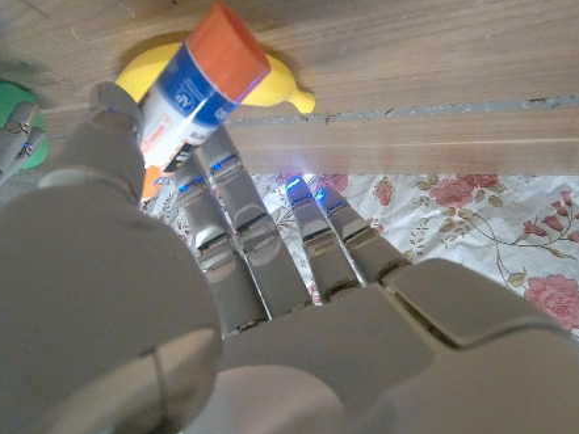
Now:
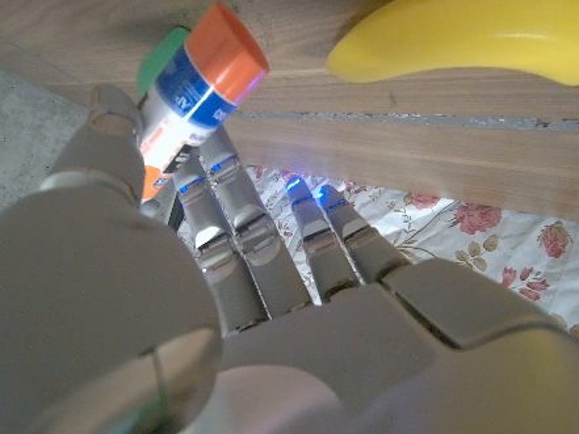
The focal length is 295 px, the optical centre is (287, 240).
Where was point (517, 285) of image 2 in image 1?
hidden
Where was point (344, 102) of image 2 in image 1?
hidden
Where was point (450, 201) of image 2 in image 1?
[311, 175]
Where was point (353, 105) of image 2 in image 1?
hidden
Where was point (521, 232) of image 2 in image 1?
[362, 190]
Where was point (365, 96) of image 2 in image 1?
hidden
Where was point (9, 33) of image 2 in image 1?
out of view
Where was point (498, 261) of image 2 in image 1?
hidden
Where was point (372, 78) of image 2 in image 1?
hidden
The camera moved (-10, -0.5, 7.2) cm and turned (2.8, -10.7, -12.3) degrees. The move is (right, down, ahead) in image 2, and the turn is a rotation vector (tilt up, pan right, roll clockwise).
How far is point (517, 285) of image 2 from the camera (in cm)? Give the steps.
In image 1: hidden, so can't triangulate
Estimated depth ~ 42.0 cm
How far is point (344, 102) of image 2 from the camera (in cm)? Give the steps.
In image 1: hidden, so can't triangulate
Estimated depth ~ 29.6 cm
